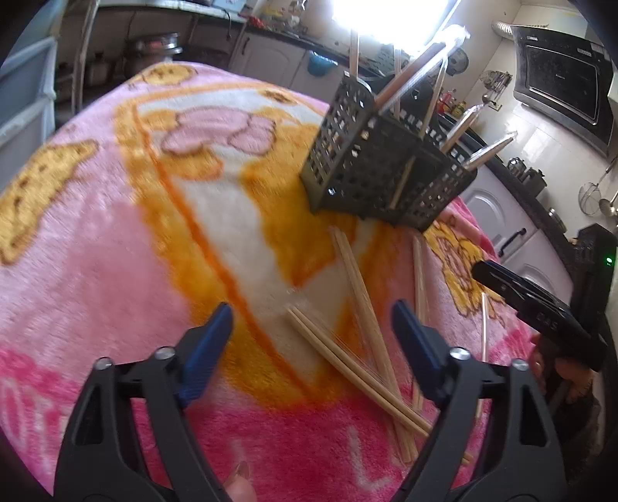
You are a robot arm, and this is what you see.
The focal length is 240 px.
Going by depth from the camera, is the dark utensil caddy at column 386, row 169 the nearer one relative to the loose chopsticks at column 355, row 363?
no
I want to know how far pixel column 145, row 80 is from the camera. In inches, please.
~11.6 in
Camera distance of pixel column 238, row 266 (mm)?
~150 mm
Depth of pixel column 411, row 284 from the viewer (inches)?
~8.4 in
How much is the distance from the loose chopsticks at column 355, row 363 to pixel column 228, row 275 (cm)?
~9.5 cm
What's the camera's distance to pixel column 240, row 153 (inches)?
~9.2 in
